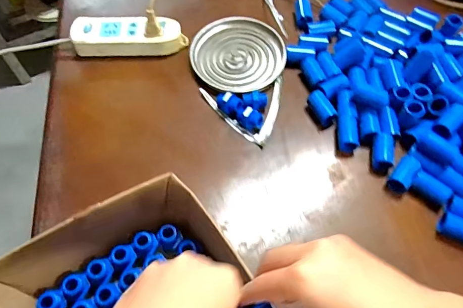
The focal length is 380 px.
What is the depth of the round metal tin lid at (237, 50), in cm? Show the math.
Endpoints: (189, 54), (286, 54)
Real size ~ 15.1 cm
Size in the image = 286 - 189 = 97 px
Depth = focal length * real size / size in the image = 380 * 15.1 / 97 = 59.2 cm
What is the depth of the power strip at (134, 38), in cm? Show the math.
Endpoints: (70, 37), (187, 37)
Real size ~ 18.4 cm
Size in the image = 187 - 70 = 117 px
Depth = focal length * real size / size in the image = 380 * 18.4 / 117 = 59.8 cm
